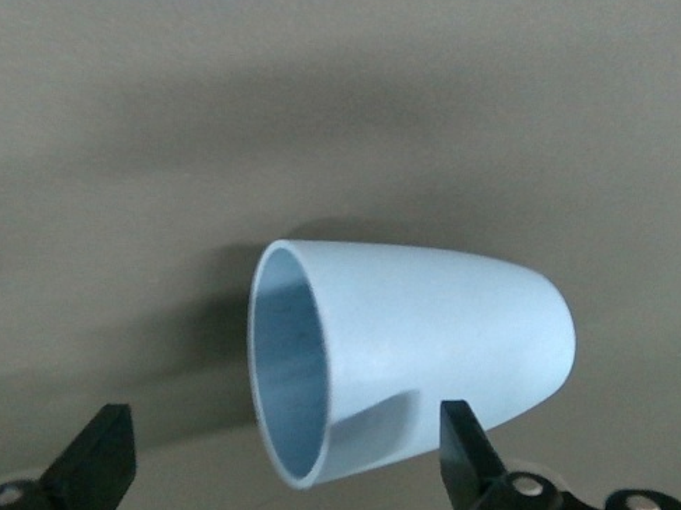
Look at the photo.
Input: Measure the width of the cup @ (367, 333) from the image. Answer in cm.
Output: 6.5 centimetres
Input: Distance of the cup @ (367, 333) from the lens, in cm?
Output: 14.8 centimetres
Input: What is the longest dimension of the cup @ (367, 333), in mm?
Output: 114 millimetres
